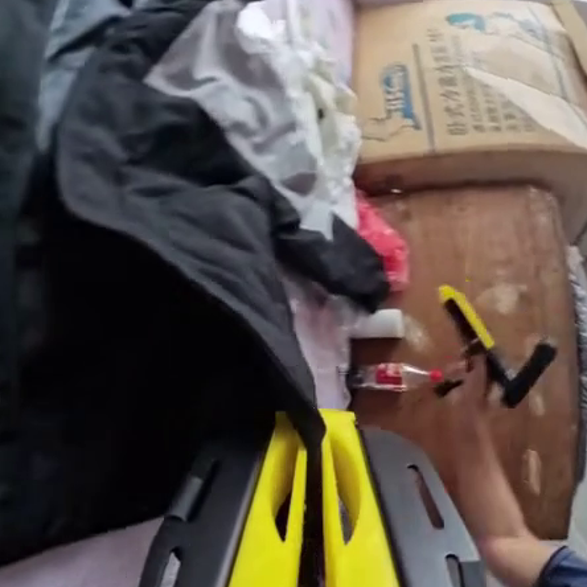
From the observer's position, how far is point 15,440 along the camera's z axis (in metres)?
0.20

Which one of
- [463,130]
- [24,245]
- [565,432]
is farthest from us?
[463,130]

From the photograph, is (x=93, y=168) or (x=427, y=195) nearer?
(x=93, y=168)

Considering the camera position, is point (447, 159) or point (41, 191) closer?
point (41, 191)

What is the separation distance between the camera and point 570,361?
82.0 centimetres

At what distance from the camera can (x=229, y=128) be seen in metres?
0.45

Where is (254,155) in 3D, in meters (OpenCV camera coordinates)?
(-0.051, -0.188, 0.502)

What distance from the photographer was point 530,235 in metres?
0.97

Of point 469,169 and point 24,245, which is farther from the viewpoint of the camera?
point 469,169

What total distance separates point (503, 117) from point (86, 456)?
1292 millimetres

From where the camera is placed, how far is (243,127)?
1.569 ft

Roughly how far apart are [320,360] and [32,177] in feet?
2.16

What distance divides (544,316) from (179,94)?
0.97 meters

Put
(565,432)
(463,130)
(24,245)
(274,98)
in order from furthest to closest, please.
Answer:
(463,130) → (565,432) → (274,98) → (24,245)

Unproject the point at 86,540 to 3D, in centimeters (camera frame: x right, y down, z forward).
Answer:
(-18.1, 19.2, 23.6)

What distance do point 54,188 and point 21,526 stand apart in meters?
0.24

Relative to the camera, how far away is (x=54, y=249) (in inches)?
9.91

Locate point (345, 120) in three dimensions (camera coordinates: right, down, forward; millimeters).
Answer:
(143, -508, 1060)

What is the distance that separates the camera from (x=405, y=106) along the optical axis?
115.2 cm

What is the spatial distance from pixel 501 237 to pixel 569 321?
30.3 cm

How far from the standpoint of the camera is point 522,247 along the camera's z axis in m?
0.97

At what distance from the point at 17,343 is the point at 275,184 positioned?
1.348 feet

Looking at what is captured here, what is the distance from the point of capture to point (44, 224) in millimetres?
249
